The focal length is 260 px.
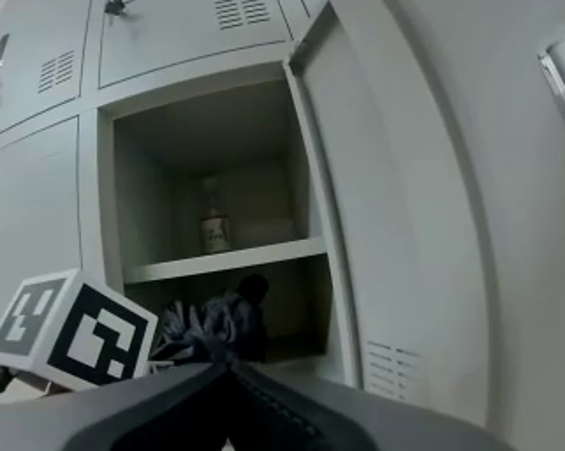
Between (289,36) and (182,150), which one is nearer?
(289,36)

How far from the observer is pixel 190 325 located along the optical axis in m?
0.275

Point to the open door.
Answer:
(488, 173)

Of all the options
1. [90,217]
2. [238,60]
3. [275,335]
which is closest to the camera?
[90,217]

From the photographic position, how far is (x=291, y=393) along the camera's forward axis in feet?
0.256

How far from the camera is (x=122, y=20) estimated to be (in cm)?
28.4

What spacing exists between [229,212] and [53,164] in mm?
417

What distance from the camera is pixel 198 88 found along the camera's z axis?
0.949 ft

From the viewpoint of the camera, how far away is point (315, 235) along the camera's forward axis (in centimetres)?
40.6

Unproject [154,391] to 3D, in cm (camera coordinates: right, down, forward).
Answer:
(-3.9, 5.3, 6.8)

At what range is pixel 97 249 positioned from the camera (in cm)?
24.4

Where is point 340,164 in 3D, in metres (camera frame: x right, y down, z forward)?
(0.055, -0.056, 0.249)

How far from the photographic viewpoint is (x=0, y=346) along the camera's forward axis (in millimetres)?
93

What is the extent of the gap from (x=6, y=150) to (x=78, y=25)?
0.229 metres

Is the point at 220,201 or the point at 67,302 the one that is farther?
the point at 220,201

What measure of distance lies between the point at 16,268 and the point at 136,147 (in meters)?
0.267

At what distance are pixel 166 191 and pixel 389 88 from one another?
1.711 feet

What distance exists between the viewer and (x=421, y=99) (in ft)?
0.498
